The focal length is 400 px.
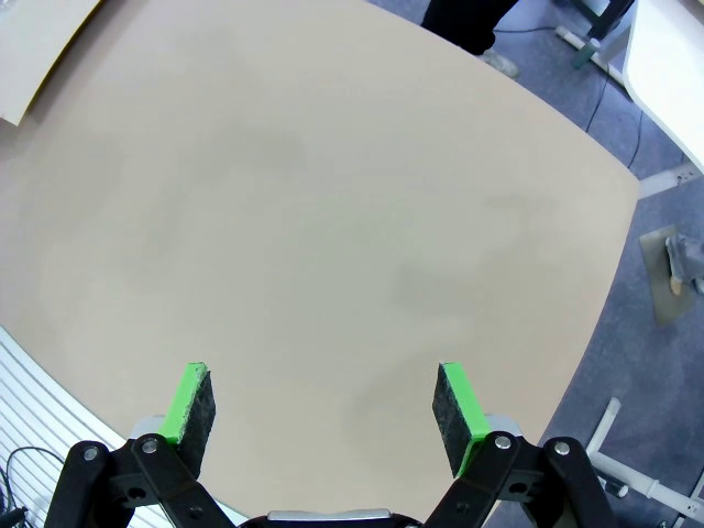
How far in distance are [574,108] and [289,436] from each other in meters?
1.708

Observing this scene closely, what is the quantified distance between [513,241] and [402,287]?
13.8 cm

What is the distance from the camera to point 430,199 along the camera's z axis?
0.414m

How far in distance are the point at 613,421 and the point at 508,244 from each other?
1.429 m

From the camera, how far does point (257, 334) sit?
0.389m

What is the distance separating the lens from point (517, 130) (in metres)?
0.431

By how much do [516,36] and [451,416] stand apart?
6.070ft

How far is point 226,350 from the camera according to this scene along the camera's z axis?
0.385 meters

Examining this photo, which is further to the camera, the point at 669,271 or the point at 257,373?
the point at 669,271

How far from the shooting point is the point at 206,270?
0.390 meters

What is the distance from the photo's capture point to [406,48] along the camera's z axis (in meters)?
0.428

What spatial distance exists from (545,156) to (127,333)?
521 millimetres

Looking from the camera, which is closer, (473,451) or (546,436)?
(473,451)

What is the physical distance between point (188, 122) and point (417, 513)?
1.649ft

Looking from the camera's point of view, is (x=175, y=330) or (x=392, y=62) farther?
(x=392, y=62)

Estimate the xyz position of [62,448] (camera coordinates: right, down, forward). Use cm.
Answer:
(-48.1, 29.3, 48.6)

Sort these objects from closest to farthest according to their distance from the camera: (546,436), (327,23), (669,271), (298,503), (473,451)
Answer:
(473,451)
(298,503)
(327,23)
(546,436)
(669,271)

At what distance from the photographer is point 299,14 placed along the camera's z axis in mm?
413

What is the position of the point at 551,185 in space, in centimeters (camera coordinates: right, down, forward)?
(23.7, -10.3, 42.8)

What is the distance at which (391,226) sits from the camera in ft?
1.339

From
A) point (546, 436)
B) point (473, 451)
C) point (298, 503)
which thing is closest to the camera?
point (473, 451)

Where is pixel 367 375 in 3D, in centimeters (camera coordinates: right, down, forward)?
(1.5, 10.5, 39.3)

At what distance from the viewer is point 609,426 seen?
4.276 ft
